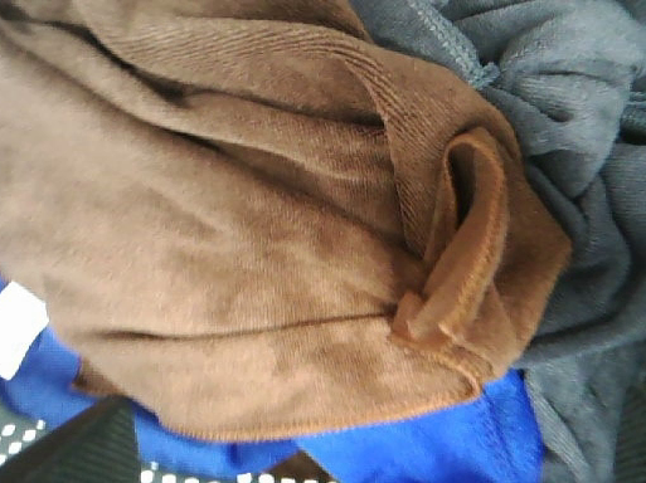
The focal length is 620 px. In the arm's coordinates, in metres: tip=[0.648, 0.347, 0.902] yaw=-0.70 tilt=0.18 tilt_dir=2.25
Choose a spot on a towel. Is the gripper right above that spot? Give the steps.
Towel: at (249, 240)
Going straight down, the gripper lands at: (422, 264)
Offset right in the image ~ -0.060 m
Offset up in the image ~ 0.009 m
Image right, in the arm's axes = (cos(yaw), sin(yaw)) = (cos(-0.70), sin(-0.70)) = (0.765, -0.644)
Image up, in the arm's axes = (-sin(yaw), cos(yaw)) = (0.644, 0.765)
Move = offset right * image right + offset up * image up = -0.060 * (0.765, -0.644) + 0.009 * (0.644, 0.765) = (-0.040, 0.046) m
Target = tip + move = (0.648, 0.347) + (-0.040, 0.046) = (0.608, 0.393) m
Length of the move = sqrt((-0.040)**2 + 0.046**2) = 0.061 m
Lined up (within 0.02 m)? 0.061 >= 0.02, so no
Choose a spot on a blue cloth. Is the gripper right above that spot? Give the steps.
Blue cloth: at (437, 478)
Going straight down, the gripper lands at: (422, 264)
Offset right in the image ~ 0.010 m
Offset up in the image ~ -0.085 m
Image right, in the arm's axes = (cos(yaw), sin(yaw)) = (cos(-0.70), sin(-0.70)) = (0.765, -0.644)
Image up, in the arm's axes = (-sin(yaw), cos(yaw)) = (0.644, 0.765)
Move = offset right * image right + offset up * image up = 0.010 * (0.765, -0.644) + (-0.085) * (0.644, 0.765) = (-0.047, -0.071) m
Target = tip + move = (0.648, 0.347) + (-0.047, -0.071) = (0.601, 0.276) m
Length of the move = sqrt((-0.047)**2 + (-0.071)**2) = 0.085 m
Lined up (within 0.02 m)? 0.085 >= 0.02, so no
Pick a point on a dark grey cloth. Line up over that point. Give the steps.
Dark grey cloth: at (613, 252)
Going straight down, the gripper lands at: (422, 264)
Offset right in the image ~ 0.065 m
Offset up in the image ~ 0.010 m
Image right, in the arm's axes = (cos(yaw), sin(yaw)) = (cos(-0.70), sin(-0.70)) = (0.765, -0.644)
Image up, in the arm's axes = (-sin(yaw), cos(yaw)) = (0.644, 0.765)
Move = offset right * image right + offset up * image up = 0.065 * (0.765, -0.644) + 0.010 * (0.644, 0.765) = (0.056, -0.034) m
Target = tip + move = (0.648, 0.347) + (0.056, -0.034) = (0.704, 0.313) m
Length of the move = sqrt(0.056**2 + (-0.034)**2) = 0.066 m
Lined up to begin with (within 0.02 m)? 0.066 >= 0.02, so no
